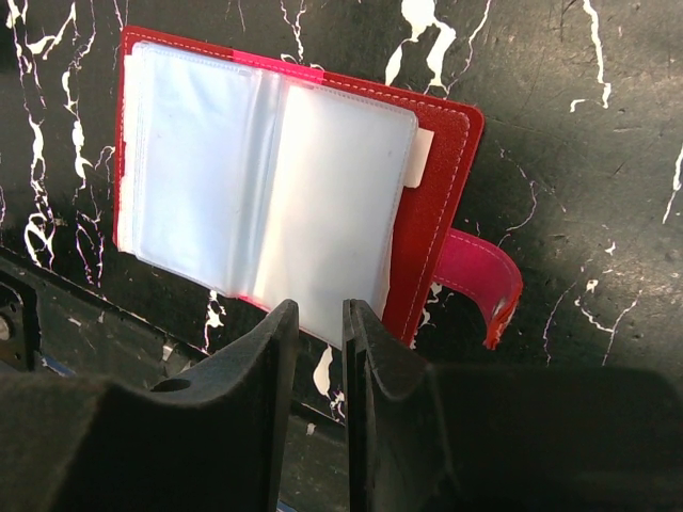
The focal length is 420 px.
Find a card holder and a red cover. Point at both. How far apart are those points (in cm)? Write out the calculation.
Card holder: pixel (261, 184), depth ≈ 16.6 cm
Red cover: pixel (428, 207), depth ≈ 14.6 cm
Offset in the image plane ≈ 6.3 cm
Depth offset = 16.6 - 14.6 = 2.0 cm
Distance = √(offset in the image plane² + depth offset²) = √(6.3² + 2.0²) = 6.6 cm
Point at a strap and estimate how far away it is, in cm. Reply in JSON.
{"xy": [473, 267], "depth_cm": 14.5}
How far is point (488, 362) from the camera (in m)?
0.159
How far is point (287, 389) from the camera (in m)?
0.125
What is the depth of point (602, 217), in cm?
13.1
